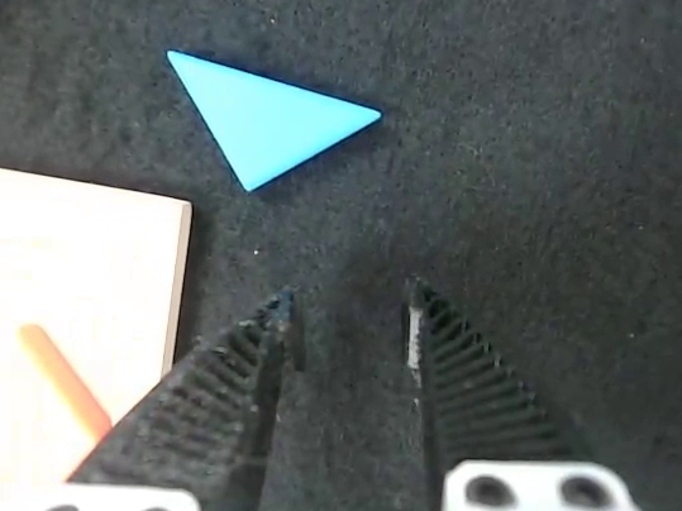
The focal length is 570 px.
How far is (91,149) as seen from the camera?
0.134m

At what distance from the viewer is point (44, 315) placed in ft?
0.452

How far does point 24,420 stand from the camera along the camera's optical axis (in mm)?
141

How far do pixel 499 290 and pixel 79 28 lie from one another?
11.5cm

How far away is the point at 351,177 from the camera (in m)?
0.135

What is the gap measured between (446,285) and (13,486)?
11.5cm

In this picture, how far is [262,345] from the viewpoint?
109 mm

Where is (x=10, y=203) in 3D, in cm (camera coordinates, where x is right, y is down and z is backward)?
(-7.5, -1.2, -13.2)

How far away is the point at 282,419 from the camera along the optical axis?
0.144 metres

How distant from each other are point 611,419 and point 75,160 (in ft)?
0.472

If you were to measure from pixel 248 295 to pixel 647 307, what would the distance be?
3.80 inches

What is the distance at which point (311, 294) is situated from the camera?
140mm

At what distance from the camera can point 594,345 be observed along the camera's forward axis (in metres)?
0.141

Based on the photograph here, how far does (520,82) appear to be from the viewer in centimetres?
13.2

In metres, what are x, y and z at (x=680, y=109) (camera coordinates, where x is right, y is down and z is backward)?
(0.079, -0.034, -0.132)

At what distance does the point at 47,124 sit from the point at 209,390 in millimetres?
78

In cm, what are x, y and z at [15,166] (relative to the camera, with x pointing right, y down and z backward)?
(-7.6, -2.1, -13.5)

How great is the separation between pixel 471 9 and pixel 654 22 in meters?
0.042
